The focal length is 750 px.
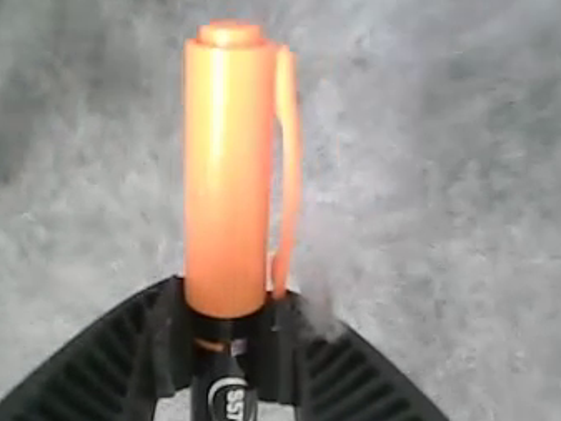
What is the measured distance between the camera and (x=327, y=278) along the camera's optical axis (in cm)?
21.5

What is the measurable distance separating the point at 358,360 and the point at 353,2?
10.8cm

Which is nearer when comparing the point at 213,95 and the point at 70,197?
the point at 213,95

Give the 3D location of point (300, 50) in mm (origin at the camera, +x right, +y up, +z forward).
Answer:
(5, 42, 194)

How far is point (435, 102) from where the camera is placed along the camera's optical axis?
20.1 cm

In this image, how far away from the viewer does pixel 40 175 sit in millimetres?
200

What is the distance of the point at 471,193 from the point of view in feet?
0.69

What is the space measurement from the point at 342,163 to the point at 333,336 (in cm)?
9.0

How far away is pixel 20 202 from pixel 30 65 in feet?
0.12

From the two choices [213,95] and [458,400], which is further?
[458,400]

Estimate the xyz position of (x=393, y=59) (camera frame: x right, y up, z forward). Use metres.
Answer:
(0.030, 0.040, 0.196)

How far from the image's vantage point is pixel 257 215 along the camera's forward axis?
0.12 metres

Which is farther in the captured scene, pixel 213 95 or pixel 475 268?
pixel 475 268

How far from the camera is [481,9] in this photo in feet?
0.64

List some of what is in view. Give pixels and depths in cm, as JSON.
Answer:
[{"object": "marker", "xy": [232, 167], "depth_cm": 11.4}]

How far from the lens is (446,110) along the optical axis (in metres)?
0.20

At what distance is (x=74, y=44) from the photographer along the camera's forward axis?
0.19 metres

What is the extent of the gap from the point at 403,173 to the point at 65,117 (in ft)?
0.30
